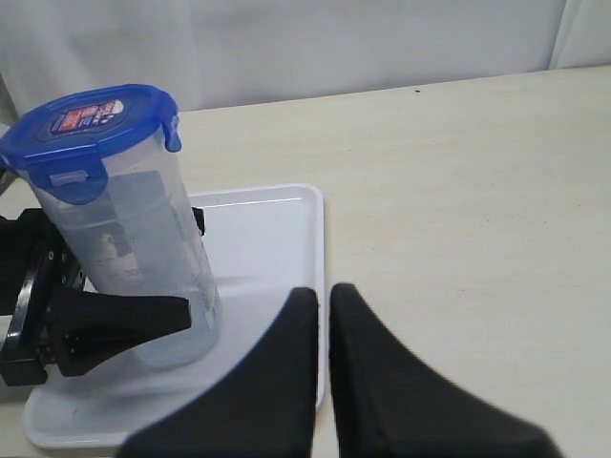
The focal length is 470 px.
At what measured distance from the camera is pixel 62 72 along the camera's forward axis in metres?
0.677

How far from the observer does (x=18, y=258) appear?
0.872 ft

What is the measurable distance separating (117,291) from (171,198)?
6.6 cm

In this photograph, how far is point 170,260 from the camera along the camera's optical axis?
0.965 ft

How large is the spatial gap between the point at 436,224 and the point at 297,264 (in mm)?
128

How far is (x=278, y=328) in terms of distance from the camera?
0.299ft

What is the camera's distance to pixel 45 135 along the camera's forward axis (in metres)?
0.227

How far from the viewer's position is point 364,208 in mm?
446

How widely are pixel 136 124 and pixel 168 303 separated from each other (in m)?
0.102

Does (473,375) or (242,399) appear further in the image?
(473,375)

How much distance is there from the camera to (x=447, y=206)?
432mm

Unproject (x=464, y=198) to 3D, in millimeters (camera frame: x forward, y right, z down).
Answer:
(438, 148, -10)

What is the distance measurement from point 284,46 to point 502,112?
29.0 cm

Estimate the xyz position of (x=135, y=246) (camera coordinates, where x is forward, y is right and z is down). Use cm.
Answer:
(27.0, -9.7, 2.1)

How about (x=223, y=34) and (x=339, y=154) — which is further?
(x=223, y=34)

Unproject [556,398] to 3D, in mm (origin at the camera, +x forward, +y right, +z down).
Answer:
(278, 147, 110)

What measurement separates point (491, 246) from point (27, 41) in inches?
25.35

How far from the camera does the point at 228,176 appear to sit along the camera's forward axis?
52.8 centimetres

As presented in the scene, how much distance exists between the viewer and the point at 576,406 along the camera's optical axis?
10.71 inches

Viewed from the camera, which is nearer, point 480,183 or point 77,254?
point 77,254

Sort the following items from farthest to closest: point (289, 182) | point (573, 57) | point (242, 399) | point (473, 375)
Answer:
point (573, 57) → point (289, 182) → point (473, 375) → point (242, 399)

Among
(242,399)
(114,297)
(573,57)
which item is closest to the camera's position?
(242,399)
